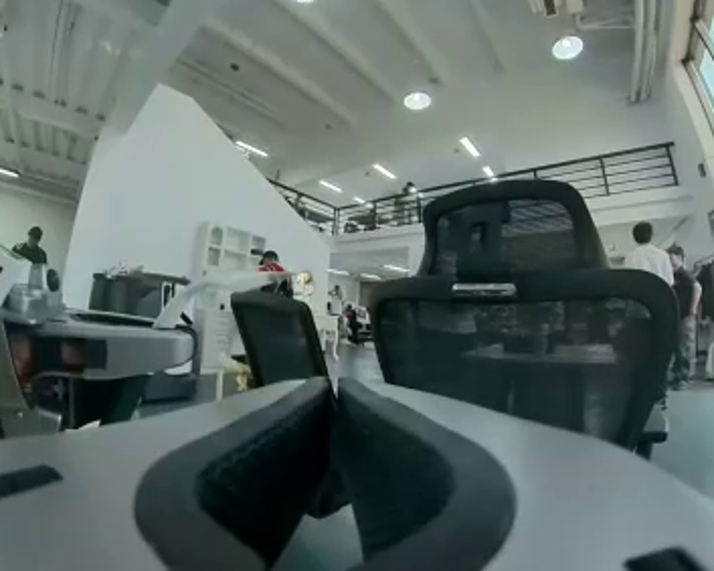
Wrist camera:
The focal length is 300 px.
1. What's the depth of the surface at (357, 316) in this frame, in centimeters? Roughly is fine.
Roughly 569 centimeters from the viewpoint.
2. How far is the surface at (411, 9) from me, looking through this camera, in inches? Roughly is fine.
Approximately 143 inches.
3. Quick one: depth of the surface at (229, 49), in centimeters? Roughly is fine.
About 405 centimeters.
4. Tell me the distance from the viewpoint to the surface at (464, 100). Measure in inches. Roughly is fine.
Roughly 205 inches from the viewpoint.
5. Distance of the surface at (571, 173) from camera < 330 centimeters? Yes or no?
no
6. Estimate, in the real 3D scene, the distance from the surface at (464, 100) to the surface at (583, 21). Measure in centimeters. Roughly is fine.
Roughly 263 centimeters.
